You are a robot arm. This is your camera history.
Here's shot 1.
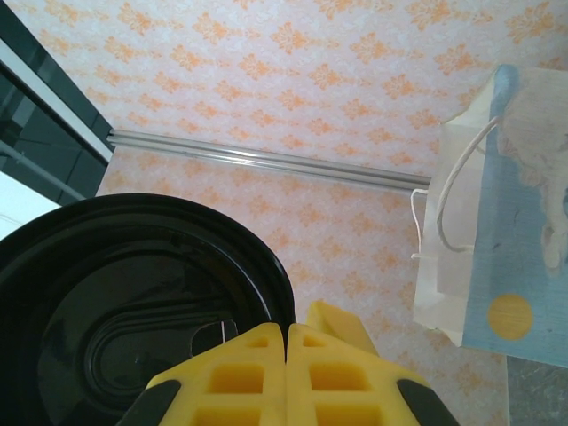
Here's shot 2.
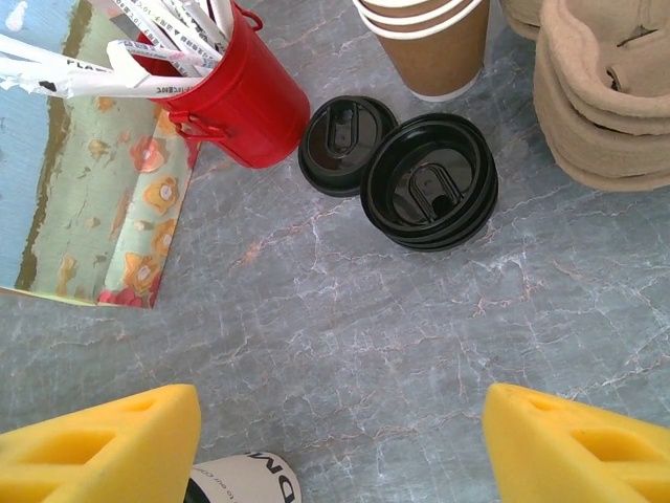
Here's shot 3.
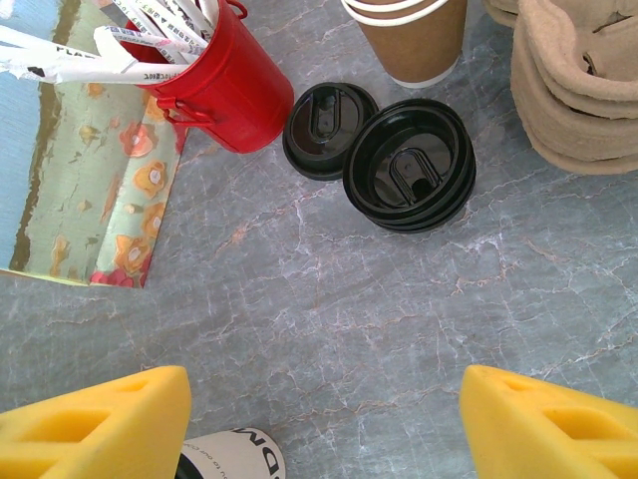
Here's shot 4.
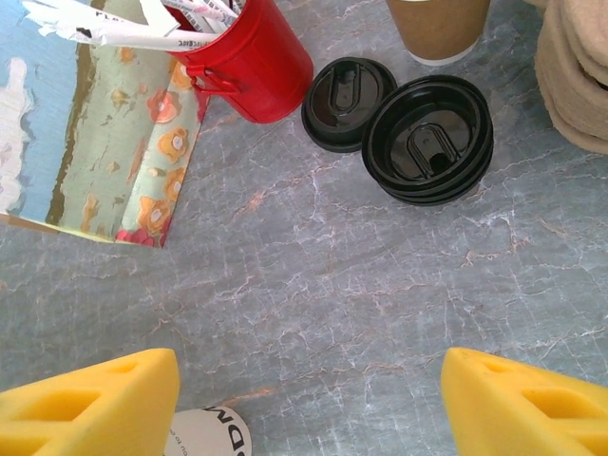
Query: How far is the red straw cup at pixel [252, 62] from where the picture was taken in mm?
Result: Somewhere near 290mm.
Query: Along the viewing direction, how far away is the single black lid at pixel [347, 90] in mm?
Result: Somewhere near 325mm.
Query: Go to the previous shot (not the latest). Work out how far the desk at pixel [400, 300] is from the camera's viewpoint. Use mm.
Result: I'd say 288mm.
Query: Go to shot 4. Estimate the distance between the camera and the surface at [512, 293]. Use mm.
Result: It's 257mm away.
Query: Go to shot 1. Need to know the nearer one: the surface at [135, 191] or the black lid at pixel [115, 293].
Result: The black lid at pixel [115, 293], I think.
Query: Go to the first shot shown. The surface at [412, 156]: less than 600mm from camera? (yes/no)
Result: No
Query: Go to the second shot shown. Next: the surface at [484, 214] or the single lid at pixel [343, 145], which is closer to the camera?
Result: Should be the surface at [484, 214].
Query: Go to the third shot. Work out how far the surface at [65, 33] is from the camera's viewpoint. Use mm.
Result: 282mm or so.
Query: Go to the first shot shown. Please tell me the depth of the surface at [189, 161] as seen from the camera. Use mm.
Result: The depth is 875mm.
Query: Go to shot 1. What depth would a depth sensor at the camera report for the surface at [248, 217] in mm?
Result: Close to 820mm.
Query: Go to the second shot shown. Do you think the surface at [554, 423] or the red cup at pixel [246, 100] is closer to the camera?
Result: The closer one is the surface at [554, 423].
